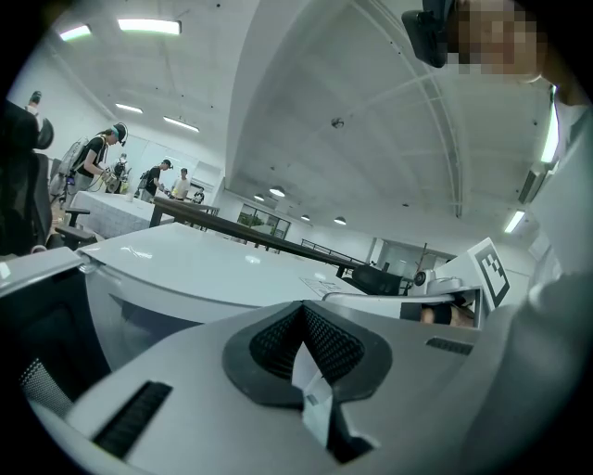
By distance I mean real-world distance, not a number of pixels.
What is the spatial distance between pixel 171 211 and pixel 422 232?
17.514 feet

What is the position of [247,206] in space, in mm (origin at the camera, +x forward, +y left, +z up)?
(4681, 1746, 1017)

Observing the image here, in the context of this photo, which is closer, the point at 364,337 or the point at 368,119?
the point at 364,337

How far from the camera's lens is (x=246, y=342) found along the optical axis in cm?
5.5

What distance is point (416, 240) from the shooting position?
140.94 inches

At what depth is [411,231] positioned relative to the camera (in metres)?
3.67

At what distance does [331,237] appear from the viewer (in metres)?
5.07

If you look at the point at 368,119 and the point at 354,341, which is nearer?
the point at 354,341

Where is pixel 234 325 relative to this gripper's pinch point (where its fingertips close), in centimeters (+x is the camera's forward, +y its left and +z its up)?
(-4.2, 4.4, 0.2)

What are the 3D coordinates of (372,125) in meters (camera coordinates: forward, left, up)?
(1.792, -1.214, 1.804)

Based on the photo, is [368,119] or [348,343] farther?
[368,119]

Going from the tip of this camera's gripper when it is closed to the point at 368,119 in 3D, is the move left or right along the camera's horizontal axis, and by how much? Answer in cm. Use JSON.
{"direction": "right", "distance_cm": 110.1}

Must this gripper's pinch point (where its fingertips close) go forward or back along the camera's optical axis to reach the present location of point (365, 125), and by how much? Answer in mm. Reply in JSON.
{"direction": "forward", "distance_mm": 1721}

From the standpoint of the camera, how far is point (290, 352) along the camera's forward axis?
3.48 inches

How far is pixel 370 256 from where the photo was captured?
177.36 inches

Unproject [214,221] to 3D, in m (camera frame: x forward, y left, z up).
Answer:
(0.695, 0.453, 0.078)

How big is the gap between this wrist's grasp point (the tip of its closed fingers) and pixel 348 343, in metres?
0.05

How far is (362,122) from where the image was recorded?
1793mm

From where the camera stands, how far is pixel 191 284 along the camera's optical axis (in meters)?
0.10

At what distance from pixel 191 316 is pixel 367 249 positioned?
5186 millimetres

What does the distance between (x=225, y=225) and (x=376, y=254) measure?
4945 mm

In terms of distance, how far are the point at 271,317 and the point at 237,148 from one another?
302.1cm

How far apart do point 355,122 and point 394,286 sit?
2.46 metres

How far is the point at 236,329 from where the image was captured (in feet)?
0.21

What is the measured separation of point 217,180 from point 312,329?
16.220ft
